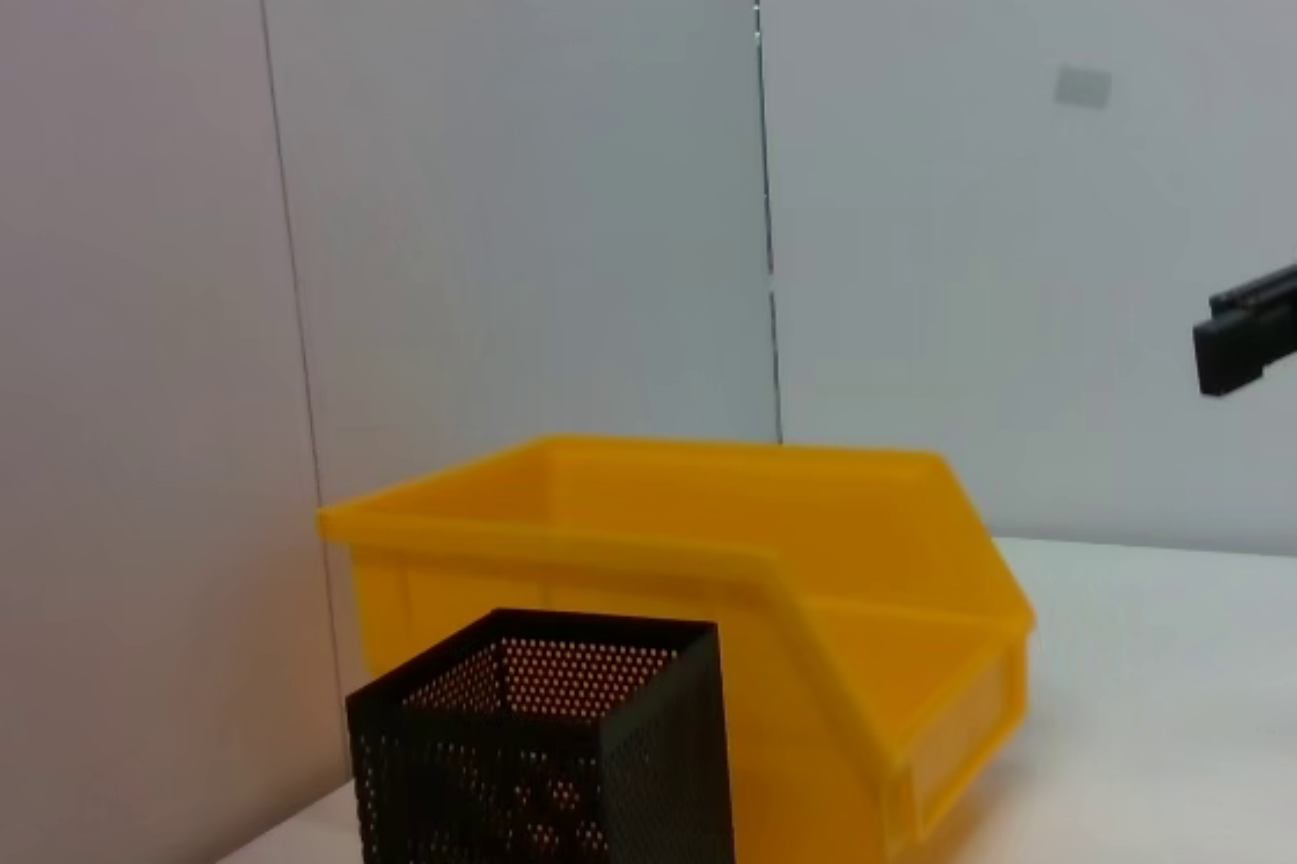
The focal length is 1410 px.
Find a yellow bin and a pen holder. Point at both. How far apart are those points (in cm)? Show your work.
Yellow bin: pixel (851, 577), depth ≈ 54.5 cm
Pen holder: pixel (543, 786), depth ≈ 32.7 cm
Offset across the image ≈ 9.3 cm
Depth offset = 54.5 − 32.7 = 21.8 cm
Total distance = √(offset across the image² + depth offset²) = √(9.3² + 21.8²) = 23.7 cm
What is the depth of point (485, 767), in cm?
33.3
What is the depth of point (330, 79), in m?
0.562
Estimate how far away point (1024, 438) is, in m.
0.851
